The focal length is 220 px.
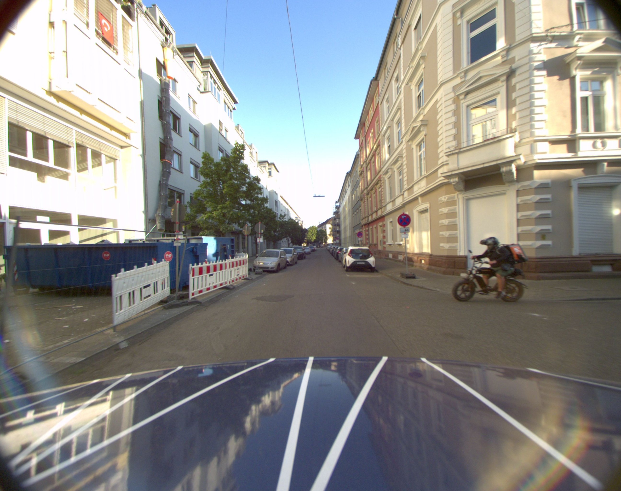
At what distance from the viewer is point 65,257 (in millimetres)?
7126

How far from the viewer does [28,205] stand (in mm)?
8851

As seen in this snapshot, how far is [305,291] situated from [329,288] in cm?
108

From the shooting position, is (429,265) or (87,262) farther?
(429,265)

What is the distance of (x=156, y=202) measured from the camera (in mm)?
14418

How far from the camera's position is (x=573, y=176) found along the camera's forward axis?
763cm

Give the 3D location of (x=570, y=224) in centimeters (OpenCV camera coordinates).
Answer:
(908, -83, 765)

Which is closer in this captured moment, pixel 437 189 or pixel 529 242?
pixel 529 242

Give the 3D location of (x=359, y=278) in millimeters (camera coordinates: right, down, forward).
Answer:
(2444, 1561, 11292)

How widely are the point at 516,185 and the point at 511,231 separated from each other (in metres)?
1.70

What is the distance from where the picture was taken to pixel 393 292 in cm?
786

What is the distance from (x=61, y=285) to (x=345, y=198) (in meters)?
51.7

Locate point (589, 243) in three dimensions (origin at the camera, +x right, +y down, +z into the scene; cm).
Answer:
(1002, -16, 788)

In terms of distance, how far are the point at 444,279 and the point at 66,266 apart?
14.1m

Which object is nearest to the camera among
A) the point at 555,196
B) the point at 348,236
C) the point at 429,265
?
the point at 555,196

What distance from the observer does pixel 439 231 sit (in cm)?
1043

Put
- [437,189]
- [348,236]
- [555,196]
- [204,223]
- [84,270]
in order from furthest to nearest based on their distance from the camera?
[348,236]
[204,223]
[437,189]
[555,196]
[84,270]

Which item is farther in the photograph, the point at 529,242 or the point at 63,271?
the point at 529,242

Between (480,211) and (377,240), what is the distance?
14.5 meters

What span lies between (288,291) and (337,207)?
225ft

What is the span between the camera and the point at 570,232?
7667mm

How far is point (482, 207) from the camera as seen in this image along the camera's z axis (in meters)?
8.95

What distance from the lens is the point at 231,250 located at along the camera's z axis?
12263 mm
